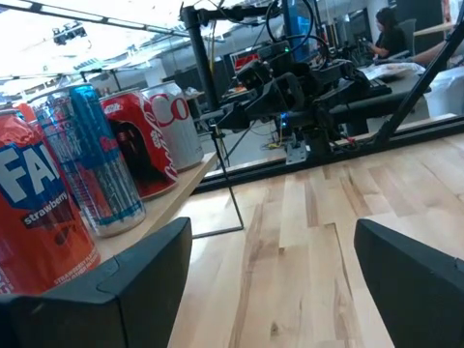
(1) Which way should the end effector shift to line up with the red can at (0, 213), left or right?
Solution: left
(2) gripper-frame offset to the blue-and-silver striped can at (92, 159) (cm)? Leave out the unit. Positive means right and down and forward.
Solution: -14.5, 2.3, 16.6
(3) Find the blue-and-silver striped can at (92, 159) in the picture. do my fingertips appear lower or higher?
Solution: Lower
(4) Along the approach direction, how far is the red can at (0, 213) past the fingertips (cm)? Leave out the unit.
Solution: 6.0
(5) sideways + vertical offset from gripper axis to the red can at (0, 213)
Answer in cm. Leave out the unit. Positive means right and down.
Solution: -14.8, 2.3
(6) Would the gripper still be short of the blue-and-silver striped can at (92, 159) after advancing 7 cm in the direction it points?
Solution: Yes
